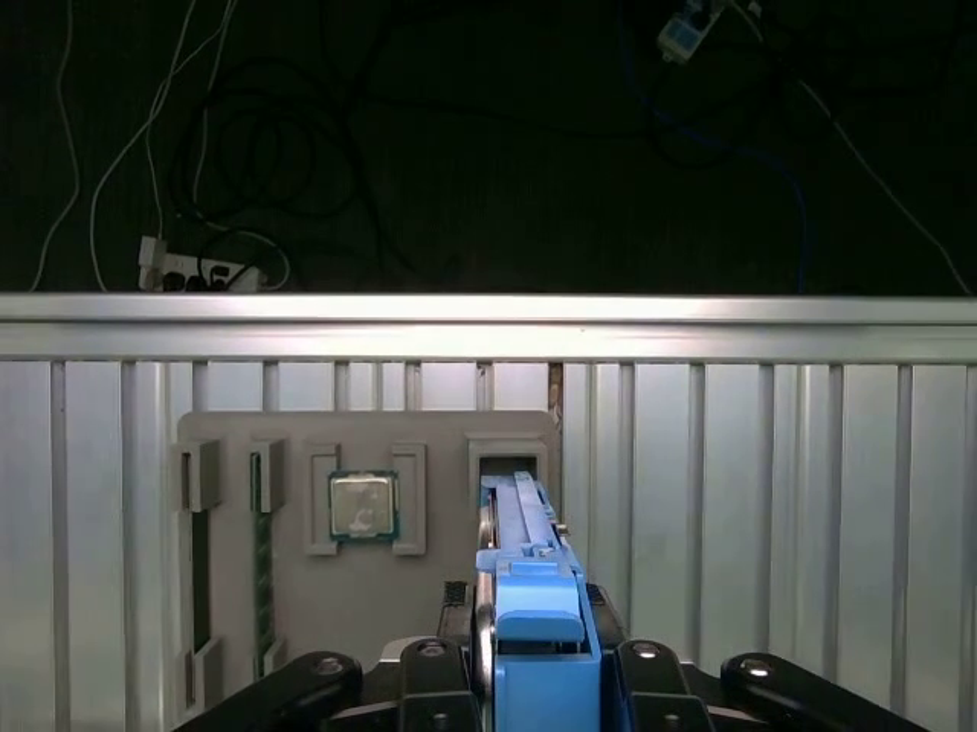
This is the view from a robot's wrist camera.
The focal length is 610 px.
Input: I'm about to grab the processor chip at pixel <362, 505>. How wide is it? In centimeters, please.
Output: 3.5cm.
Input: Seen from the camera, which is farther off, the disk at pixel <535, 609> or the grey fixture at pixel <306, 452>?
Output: The grey fixture.
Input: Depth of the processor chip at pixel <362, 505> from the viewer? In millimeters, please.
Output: 317mm.
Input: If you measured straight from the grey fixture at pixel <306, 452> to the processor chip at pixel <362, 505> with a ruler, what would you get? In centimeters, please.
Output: 4.2cm.
